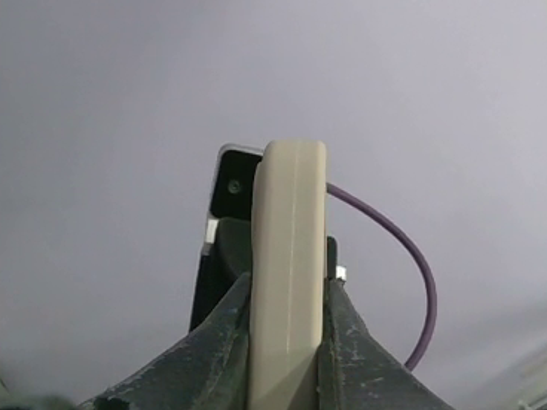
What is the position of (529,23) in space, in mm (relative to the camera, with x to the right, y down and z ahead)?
(367, -260, 895)

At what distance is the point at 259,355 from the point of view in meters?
0.105

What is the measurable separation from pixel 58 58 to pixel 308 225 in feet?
2.634

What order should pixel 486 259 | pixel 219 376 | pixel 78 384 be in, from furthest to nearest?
pixel 486 259 → pixel 78 384 → pixel 219 376

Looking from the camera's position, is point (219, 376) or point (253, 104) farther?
point (253, 104)

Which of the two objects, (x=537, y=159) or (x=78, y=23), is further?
(x=537, y=159)

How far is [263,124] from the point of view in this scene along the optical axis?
0.860 m

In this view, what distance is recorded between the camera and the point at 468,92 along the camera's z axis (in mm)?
888

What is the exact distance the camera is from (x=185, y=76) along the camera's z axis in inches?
33.54

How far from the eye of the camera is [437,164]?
88.5 centimetres

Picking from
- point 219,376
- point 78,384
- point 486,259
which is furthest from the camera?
point 486,259

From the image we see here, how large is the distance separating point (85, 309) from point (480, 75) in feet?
2.046

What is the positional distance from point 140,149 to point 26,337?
0.926 ft

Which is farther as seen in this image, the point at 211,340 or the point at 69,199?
the point at 69,199

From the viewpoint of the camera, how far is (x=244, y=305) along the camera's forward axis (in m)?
0.120

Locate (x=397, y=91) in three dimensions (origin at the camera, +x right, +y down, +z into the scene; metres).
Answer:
(0.172, -0.156, 0.878)

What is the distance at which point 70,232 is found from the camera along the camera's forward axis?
2.766ft

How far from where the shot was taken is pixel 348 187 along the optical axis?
2.862ft

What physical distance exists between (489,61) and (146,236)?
0.532 metres

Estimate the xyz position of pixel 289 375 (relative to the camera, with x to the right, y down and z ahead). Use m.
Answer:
(0.003, 0.027, 0.103)

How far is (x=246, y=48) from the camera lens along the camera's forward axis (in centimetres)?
85.8

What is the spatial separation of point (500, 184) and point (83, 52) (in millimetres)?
592

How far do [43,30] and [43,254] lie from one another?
0.940 ft
